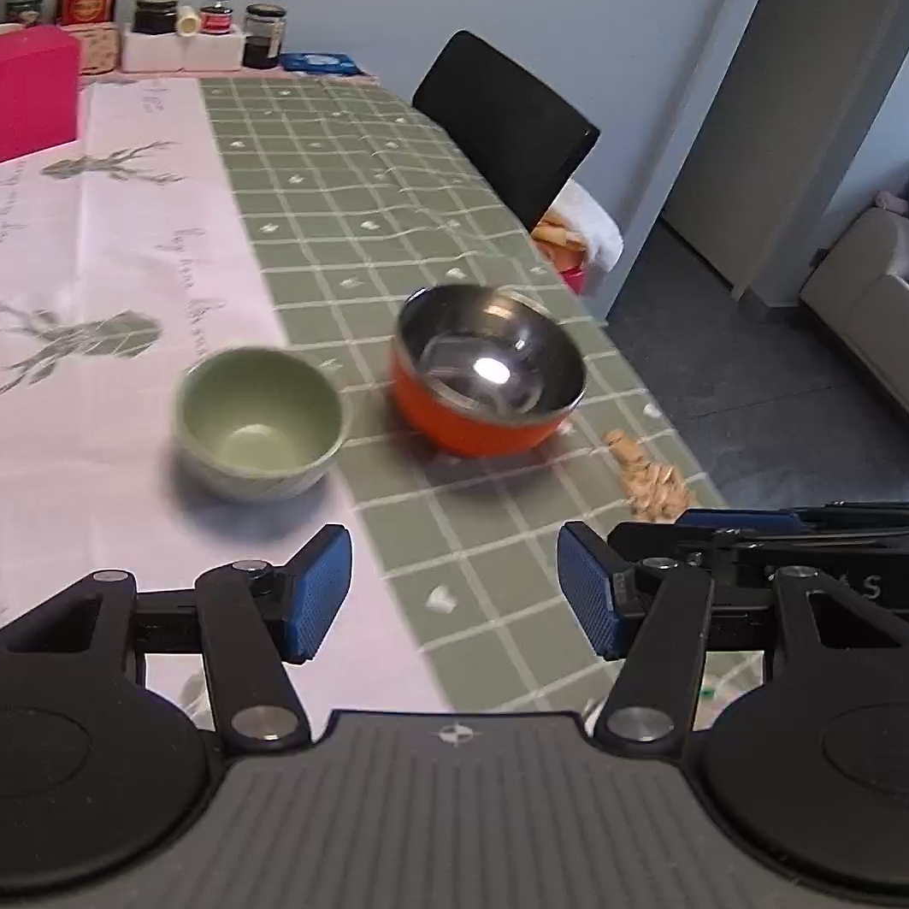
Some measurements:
Of the larger orange bowl at (486, 371) and the small green bowl at (260, 422), the one nearer the lens is the small green bowl.
The small green bowl at (260, 422) measures 94 mm across.
The vector from the red box at (22, 93) to the larger orange bowl at (486, 371) has a length of 554 mm.
The camera sees the red box at a depth of 496 mm.
